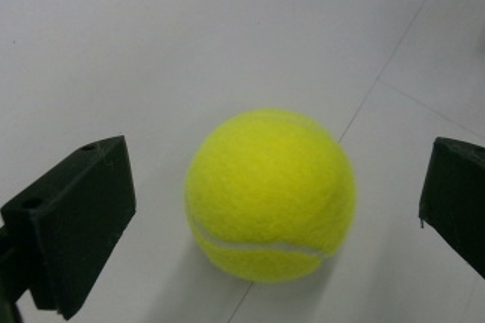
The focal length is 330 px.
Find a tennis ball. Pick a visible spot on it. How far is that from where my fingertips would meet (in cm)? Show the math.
Where the fingertips would meet: pixel (271, 166), depth ≈ 10.8 cm
Tennis ball: pixel (271, 194), depth ≈ 9.9 cm
Ahead = object depth − fingertip depth = 9.9 − 10.8 = -0.9 cm
Right of the fingertips ≈ 0.0 cm
Down from the fingertips ≈ 0.9 cm
Total distance = √(ahead² + right² + down²) = √((-0.9)² + 0.0² + 0.9²) = 1.3 cm
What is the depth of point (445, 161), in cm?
8.3
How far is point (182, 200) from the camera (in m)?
0.160
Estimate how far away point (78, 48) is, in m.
0.188
